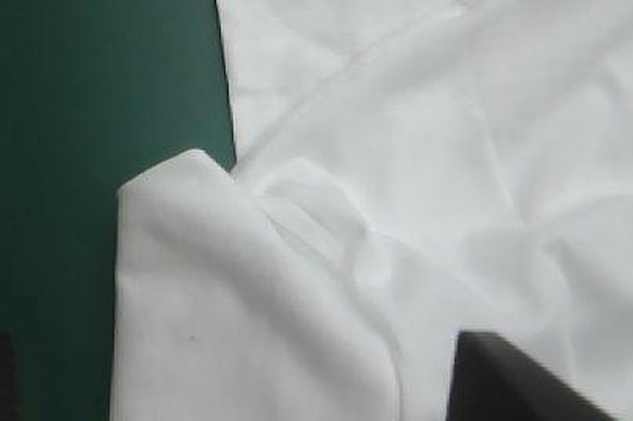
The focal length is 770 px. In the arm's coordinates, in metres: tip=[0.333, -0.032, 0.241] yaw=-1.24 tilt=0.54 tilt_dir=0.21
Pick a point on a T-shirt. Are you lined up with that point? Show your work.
T-shirt: at (254, 362)
Where the gripper would land: (204, 347)
Offset right in the picture ≈ 0.018 m
Offset up in the picture ≈ -0.005 m
Picture right, in the arm's axes = (cos(yaw), sin(yaw)) = (cos(-1.24), sin(-1.24)) = (0.325, -0.946)
Picture up, in the arm's axes = (-sin(yaw), cos(yaw)) = (0.946, 0.325)
Move = offset right × picture right + offset up × picture up = 0.018 × (0.325, -0.946) + (-0.005) × (0.946, 0.325) = (0.001, -0.019) m
New position = tip + move = (0.333, -0.032) + (0.001, -0.019) = (0.334, -0.051) m
Distance to move = √(0.001² + (-0.019)²) = 0.019 m
Lined up (within 0.02 m)? 0.019 < 0.02, so yes
